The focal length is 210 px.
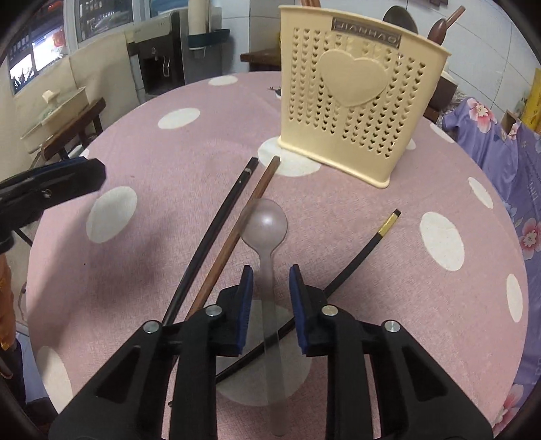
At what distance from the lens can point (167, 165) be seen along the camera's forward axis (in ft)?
0.68

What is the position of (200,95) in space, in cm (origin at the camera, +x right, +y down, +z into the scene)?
(-13.6, -23.7, 33.4)

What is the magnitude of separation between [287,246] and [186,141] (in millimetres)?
184

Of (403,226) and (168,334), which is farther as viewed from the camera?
(403,226)

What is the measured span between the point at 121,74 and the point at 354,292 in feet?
3.91

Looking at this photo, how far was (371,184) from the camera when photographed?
0.20 metres

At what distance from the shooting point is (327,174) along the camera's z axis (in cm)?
20.2

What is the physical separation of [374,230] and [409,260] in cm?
4.3

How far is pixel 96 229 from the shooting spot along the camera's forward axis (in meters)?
0.15

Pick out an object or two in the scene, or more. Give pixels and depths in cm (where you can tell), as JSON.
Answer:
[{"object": "brown chopstick", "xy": [237, 234], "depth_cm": 15.4}, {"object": "gold band", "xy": [388, 224]}, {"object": "clear plastic spoon", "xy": [267, 227]}, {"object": "pink dotted bench", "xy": [135, 257], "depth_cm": 14.0}, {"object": "cream holder", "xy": [352, 98], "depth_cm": 14.4}, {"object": "black chopstick", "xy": [206, 242], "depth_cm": 14.9}]

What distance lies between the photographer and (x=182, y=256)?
144mm

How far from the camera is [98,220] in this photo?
0.16 metres

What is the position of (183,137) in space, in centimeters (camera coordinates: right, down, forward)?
(-11.3, -10.5, 23.9)

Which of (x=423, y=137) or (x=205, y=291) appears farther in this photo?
(x=423, y=137)

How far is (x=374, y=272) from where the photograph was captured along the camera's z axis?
141mm

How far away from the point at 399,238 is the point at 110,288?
0.814 ft

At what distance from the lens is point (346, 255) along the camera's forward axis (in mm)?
149

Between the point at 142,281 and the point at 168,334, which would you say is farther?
the point at 142,281
